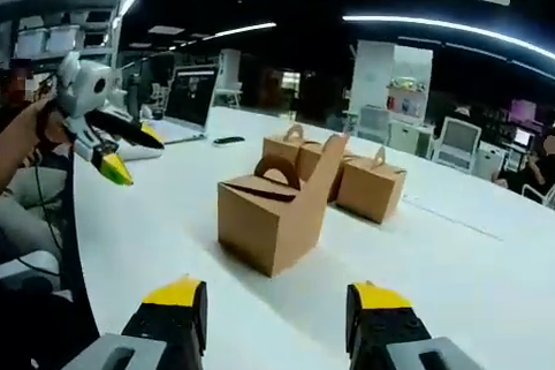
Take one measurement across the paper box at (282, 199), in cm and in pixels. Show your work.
Real span ≈ 12.3 cm
Opposite edges: (224, 182), (324, 211)
Apparent span = √((324 − 224)² + (211 − 182)²) = 104 px
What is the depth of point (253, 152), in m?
0.715
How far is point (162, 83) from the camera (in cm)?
536.5
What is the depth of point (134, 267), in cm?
22.6
